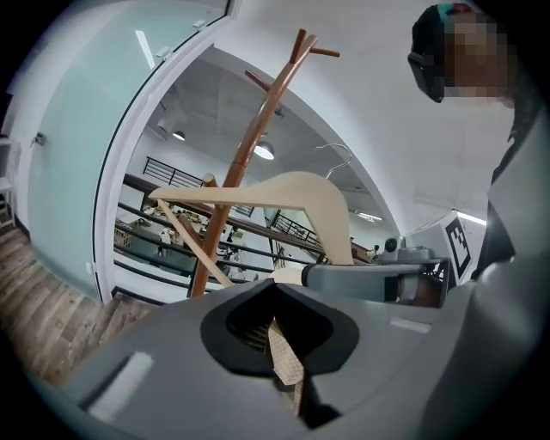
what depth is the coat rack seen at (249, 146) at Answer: 23.9 cm
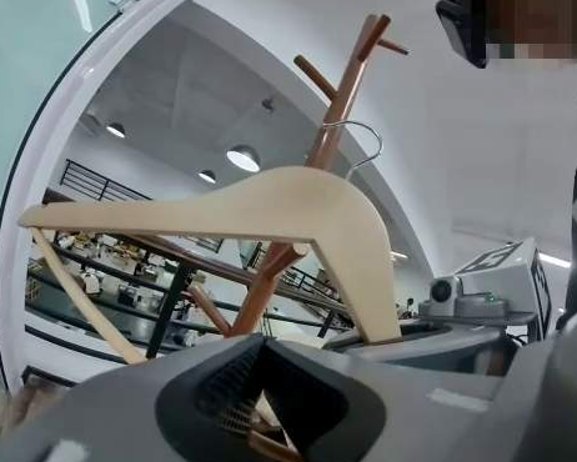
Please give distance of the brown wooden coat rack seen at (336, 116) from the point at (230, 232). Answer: 25.7 cm
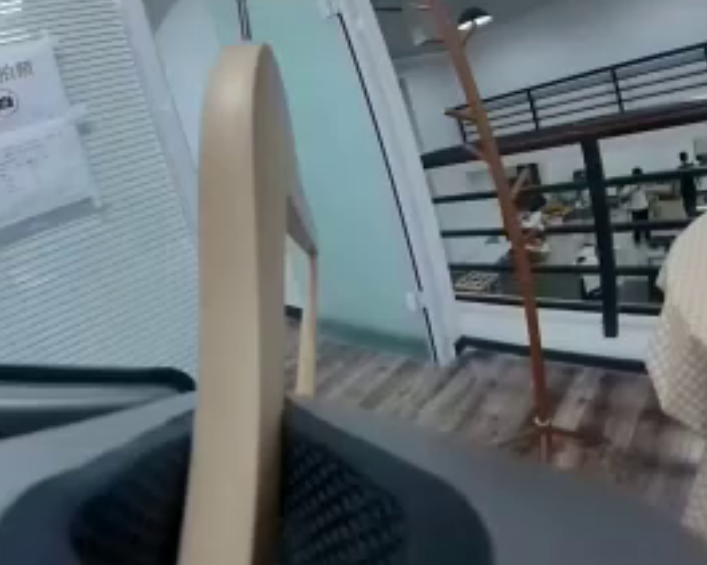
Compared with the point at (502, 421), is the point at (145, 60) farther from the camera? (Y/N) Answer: N
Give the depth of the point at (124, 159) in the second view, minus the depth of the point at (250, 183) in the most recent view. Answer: 479.8 cm
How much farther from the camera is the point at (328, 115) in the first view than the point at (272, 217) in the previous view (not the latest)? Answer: 99.7 cm
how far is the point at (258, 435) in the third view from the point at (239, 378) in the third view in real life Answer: 1.2 cm
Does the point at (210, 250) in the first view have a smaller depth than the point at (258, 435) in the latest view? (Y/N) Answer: N
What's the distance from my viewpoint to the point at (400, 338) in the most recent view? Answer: 228.4 cm
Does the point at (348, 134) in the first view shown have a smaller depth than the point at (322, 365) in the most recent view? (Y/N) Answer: Y
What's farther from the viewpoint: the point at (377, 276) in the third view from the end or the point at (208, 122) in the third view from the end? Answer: The point at (208, 122) in the third view from the end
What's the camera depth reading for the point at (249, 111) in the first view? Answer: 330.0 cm
